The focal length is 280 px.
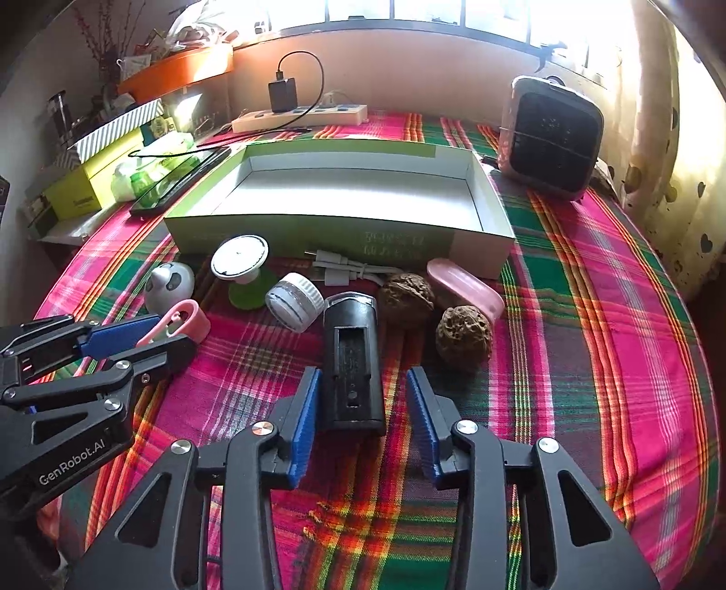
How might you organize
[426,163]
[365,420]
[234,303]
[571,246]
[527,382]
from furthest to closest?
[426,163] → [571,246] → [234,303] → [527,382] → [365,420]

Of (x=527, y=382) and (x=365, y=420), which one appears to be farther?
(x=527, y=382)

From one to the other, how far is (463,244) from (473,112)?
0.490m

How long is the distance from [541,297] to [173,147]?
48.3 centimetres

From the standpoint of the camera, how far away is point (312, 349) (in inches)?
5.50

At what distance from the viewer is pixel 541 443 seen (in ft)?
0.209

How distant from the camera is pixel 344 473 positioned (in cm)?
10.1

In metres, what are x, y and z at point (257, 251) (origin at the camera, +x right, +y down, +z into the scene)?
(-0.056, -0.028, 0.142)

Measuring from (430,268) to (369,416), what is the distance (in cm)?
8.1

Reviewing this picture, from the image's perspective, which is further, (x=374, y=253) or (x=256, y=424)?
(x=374, y=253)

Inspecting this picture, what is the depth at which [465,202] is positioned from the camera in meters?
0.223

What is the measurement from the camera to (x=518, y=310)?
152 millimetres

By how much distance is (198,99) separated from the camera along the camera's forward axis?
1.306 ft

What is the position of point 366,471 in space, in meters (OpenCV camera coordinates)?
(0.002, 0.069, 0.102)

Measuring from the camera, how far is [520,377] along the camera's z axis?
0.412 ft

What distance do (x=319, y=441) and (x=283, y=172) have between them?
0.261 meters

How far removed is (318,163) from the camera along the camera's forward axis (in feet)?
0.860

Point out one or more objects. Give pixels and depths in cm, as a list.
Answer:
- small white jar [295, 300]: 13.3 cm
- black case [352, 363]: 11.1 cm
- pink-and-green plaid cloth [567, 282]: 16.7 cm
- power strip [331, 117]: 38.5 cm
- pink case [463, 282]: 13.6 cm
- open green box [354, 195]: 23.0 cm
